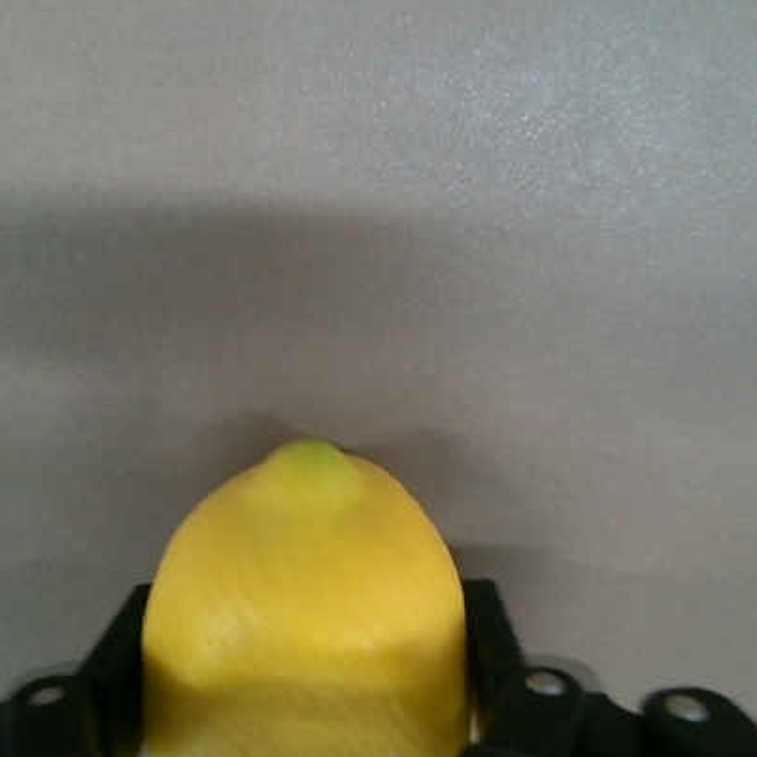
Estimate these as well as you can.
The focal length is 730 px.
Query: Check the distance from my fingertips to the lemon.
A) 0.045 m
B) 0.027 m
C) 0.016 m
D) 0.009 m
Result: A
